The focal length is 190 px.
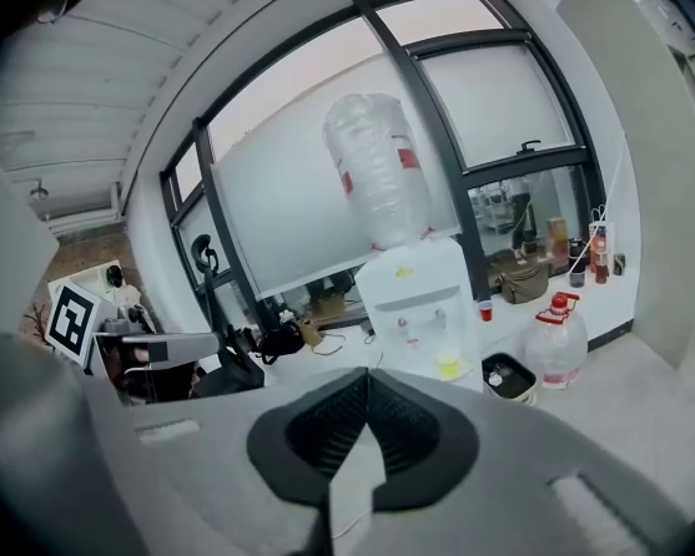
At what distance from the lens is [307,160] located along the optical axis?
1101 millimetres

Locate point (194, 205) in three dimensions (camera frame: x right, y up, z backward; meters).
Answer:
(-1.537, 0.711, -1.550)

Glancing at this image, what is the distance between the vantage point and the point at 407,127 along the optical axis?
0.451 m

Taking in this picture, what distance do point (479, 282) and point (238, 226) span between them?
5.907 ft

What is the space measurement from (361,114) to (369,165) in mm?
146

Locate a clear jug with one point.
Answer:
(559,340)

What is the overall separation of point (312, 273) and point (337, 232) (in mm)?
355

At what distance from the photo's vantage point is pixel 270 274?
149.1cm

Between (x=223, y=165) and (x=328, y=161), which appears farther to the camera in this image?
(x=223, y=165)

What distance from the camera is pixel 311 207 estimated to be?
1193mm

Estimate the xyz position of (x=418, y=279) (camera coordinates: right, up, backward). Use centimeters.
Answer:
(18.4, -0.5, -46.7)

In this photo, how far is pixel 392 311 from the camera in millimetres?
555

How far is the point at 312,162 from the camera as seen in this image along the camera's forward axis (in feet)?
3.593

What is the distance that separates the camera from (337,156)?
1.672ft

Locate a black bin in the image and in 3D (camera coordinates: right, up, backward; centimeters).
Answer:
[505, 375], at (70.8, -45.3, -63.1)

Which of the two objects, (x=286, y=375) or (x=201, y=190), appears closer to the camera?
(x=286, y=375)

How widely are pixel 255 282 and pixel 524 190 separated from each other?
2089mm

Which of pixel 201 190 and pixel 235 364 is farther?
pixel 201 190

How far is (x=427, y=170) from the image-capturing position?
0.865 m
